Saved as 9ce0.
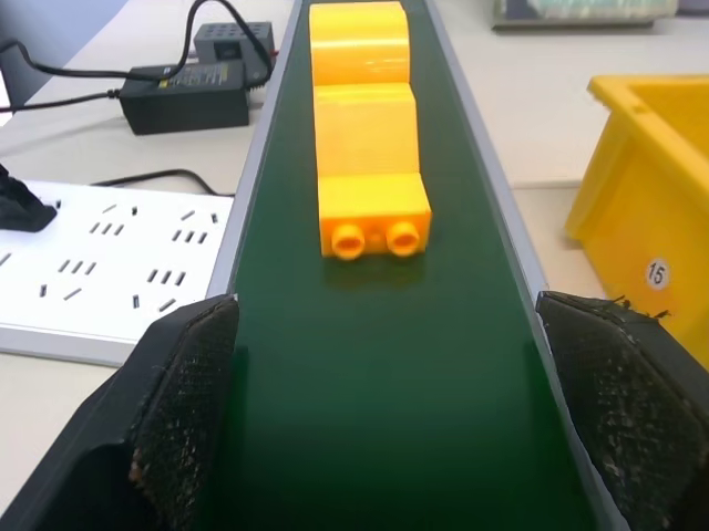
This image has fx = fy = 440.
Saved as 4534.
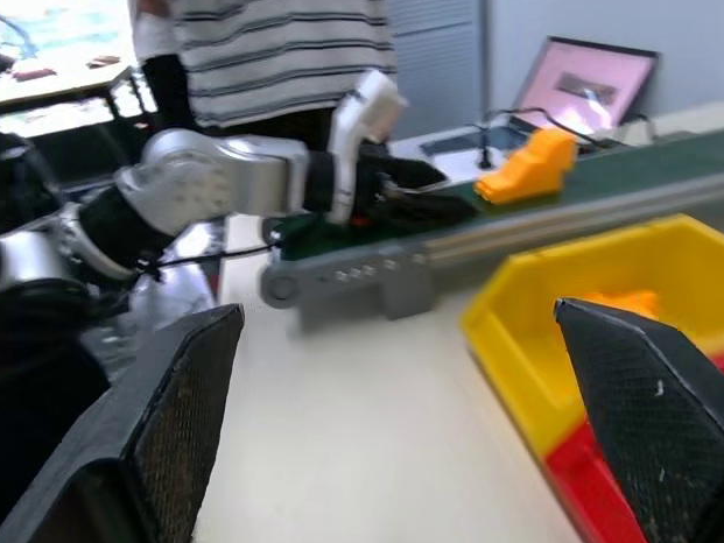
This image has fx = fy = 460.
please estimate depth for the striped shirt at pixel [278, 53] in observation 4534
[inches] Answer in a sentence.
By my estimate, the striped shirt at pixel [278, 53] in observation 4534 is 33.8in from the camera.
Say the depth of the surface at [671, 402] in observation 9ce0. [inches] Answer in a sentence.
The camera is separated from the surface at [671, 402] in observation 9ce0 by 2.4in.
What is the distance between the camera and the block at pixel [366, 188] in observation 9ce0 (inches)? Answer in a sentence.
The distance from the camera to the block at pixel [366, 188] in observation 9ce0 is 5.0in.
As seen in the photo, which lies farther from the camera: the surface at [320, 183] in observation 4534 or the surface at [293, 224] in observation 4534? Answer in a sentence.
Of the surface at [320, 183] in observation 4534 and the surface at [293, 224] in observation 4534, the more distant from the viewpoint is the surface at [293, 224] in observation 4534.
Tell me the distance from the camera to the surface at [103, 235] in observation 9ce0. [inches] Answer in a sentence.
Along the camera's viewing axis, the surface at [103, 235] in observation 9ce0 is 8.0in out.
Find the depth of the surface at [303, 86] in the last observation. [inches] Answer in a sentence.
From the lens, the surface at [303, 86] in the last observation is about 34.2in away.
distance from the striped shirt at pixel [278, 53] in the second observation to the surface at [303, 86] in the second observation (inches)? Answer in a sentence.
The direct distance between the striped shirt at pixel [278, 53] in the second observation and the surface at [303, 86] in the second observation works out to 3.1in.
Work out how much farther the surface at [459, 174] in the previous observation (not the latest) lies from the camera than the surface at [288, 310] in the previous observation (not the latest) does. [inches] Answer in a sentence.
The difference in camera distance, the surface at [459, 174] in the previous observation (not the latest) minus the surface at [288, 310] in the previous observation (not the latest), is 1.9in.
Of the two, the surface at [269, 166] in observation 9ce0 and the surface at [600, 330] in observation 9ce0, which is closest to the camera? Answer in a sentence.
Of the surface at [600, 330] in observation 9ce0 and the surface at [269, 166] in observation 9ce0, the one nearer the lens is the surface at [600, 330] in observation 9ce0.
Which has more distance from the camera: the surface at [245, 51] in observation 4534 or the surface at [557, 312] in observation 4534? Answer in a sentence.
Of the two, the surface at [557, 312] in observation 4534 and the surface at [245, 51] in observation 4534, the farther is the surface at [245, 51] in observation 4534.
